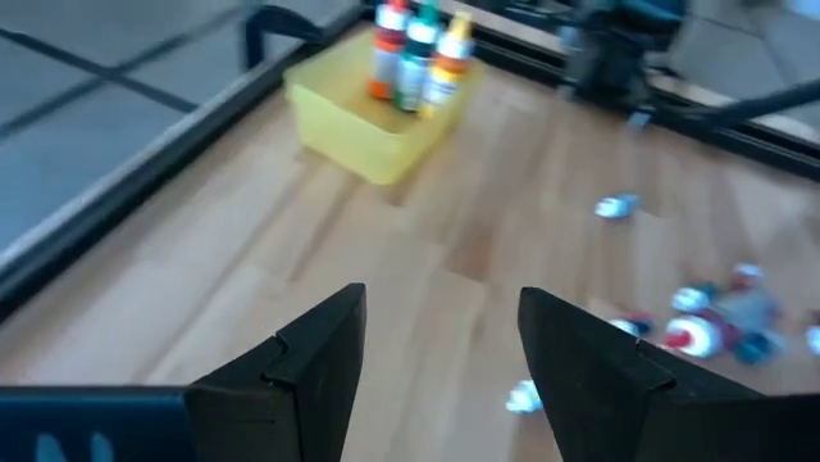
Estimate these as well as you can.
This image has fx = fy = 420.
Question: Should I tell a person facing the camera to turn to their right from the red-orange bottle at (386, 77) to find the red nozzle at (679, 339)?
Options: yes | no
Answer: no

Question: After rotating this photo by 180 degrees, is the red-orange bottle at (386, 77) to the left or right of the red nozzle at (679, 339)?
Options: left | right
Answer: right

